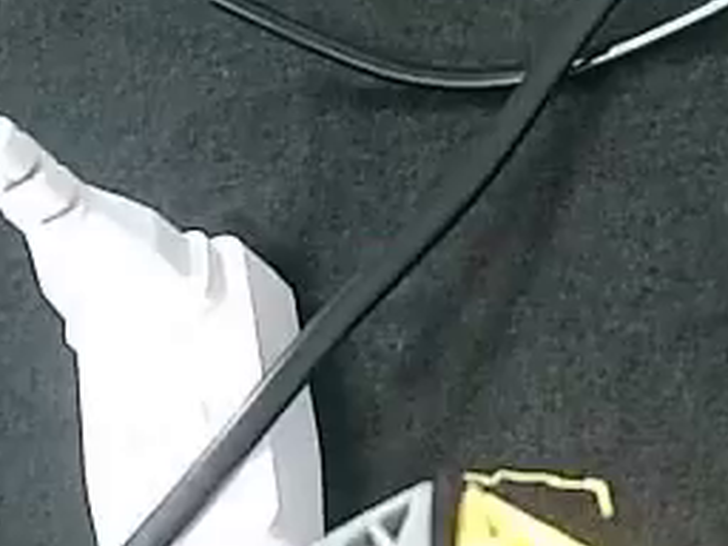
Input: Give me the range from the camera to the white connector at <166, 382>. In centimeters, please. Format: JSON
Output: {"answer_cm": 18.6}
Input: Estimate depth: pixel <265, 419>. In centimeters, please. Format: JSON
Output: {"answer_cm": 18.1}
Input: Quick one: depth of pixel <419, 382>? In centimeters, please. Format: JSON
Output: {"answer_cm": 19.3}
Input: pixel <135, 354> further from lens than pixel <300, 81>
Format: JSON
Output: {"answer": false}
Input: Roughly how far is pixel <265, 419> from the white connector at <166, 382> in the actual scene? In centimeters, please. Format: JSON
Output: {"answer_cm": 1.5}
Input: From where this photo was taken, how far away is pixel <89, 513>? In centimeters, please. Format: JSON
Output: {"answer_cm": 21.0}
